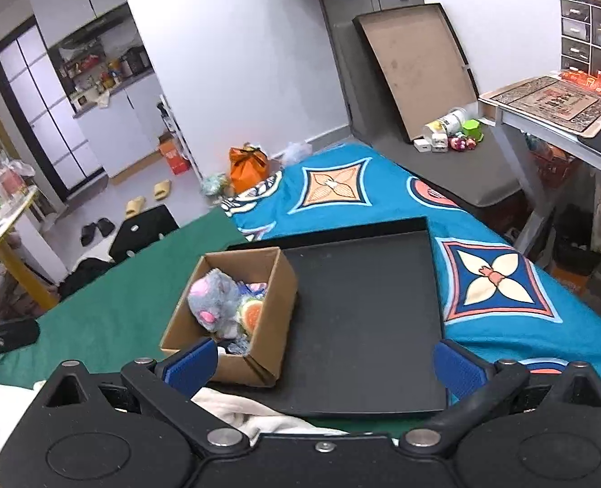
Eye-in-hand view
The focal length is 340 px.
<question>If I'm looking through this camera, how far away is the point at (509,203)? Answer in a sentence.</question>
<answer>The point at (509,203) is at a depth of 68 cm.</answer>
<question>Looking at this photo, what's the depth of the point at (569,191)? Answer in a sentence.</question>
<answer>The estimated depth of the point at (569,191) from the camera is 75 cm.</answer>
<question>The point at (60,201) is how far from the point at (569,191)? Answer in a sentence.</question>
<answer>The actual distance between the point at (569,191) and the point at (60,201) is close to 397 cm.</answer>
<question>How far off is the point at (114,76) from whoever took this picture? Answer in a sentence.</question>
<answer>Seen from the camera, the point at (114,76) lies at a depth of 245 cm.</answer>
<question>What's the distance from my viewpoint to the point at (174,203)? Answer in a sentence.</question>
<answer>The estimated depth of the point at (174,203) from the camera is 202 cm.</answer>
